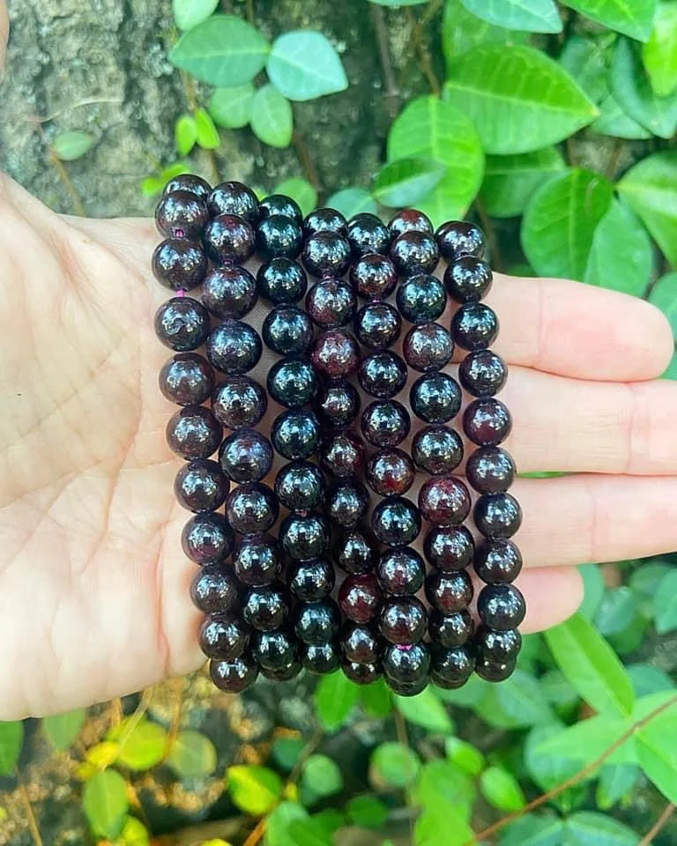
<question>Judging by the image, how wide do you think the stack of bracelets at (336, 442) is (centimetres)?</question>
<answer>5.2 centimetres</answer>
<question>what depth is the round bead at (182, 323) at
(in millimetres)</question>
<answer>199 millimetres</answer>
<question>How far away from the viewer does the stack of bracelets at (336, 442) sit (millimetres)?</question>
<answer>202 millimetres</answer>
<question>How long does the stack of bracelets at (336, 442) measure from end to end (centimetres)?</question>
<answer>8.0 centimetres</answer>
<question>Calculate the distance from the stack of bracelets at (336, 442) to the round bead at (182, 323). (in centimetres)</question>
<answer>3.0 centimetres</answer>
